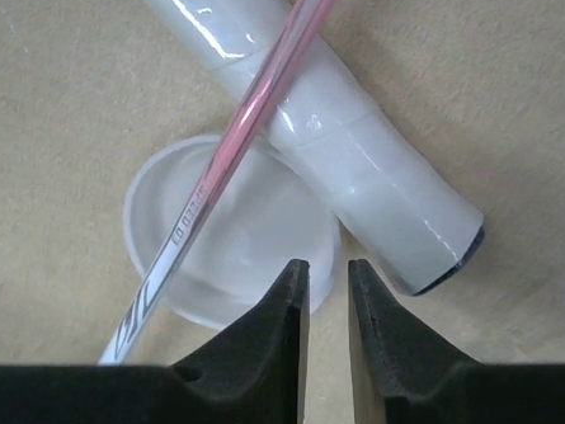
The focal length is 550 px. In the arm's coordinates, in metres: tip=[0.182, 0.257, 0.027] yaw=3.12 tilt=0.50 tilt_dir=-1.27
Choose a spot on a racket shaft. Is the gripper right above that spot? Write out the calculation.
Racket shaft: pixel (268, 90)
Going straight down, the gripper lands at: (340, 234)
Error right in the picture ≈ -0.012 m
Error up in the picture ≈ 0.050 m
Picture right, in the arm's axes = (cos(yaw), sin(yaw)) = (cos(3.12), sin(3.12)) = (-1.000, 0.022)
Picture up, in the arm's axes = (-sin(yaw), cos(yaw)) = (-0.022, -1.000)
Move = error right × picture right + error up × picture up = -0.012 × (-1.000, 0.022) + 0.050 × (-0.022, -1.000) = (0.011, -0.050) m
New position = tip + move = (0.182, 0.257) + (0.011, -0.050) = (0.193, 0.207) m
Distance to move = √(0.011² + (-0.050)²) = 0.051 m
Lined up (within 0.02 m)? 0.051 ≥ 0.02, so no
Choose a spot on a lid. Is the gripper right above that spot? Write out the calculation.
Lid: pixel (282, 218)
Going straight down, the gripper lands at: (340, 234)
Error right in the picture ≈ -0.018 m
Error up in the picture ≈ 0.004 m
Picture right, in the arm's axes = (cos(yaw), sin(yaw)) = (cos(3.12), sin(3.12)) = (-1.000, 0.022)
Picture up, in the arm's axes = (-sin(yaw), cos(yaw)) = (-0.022, -1.000)
Move = error right × picture right + error up × picture up = -0.018 × (-1.000, 0.022) + 0.004 × (-0.022, -1.000) = (0.018, -0.004) m
New position = tip + move = (0.182, 0.257) + (0.018, -0.004) = (0.200, 0.253) m
Distance to move = √(0.018² + (-0.004)²) = 0.018 m
Lined up (within 0.02 m)? 0.018 < 0.02, so yes
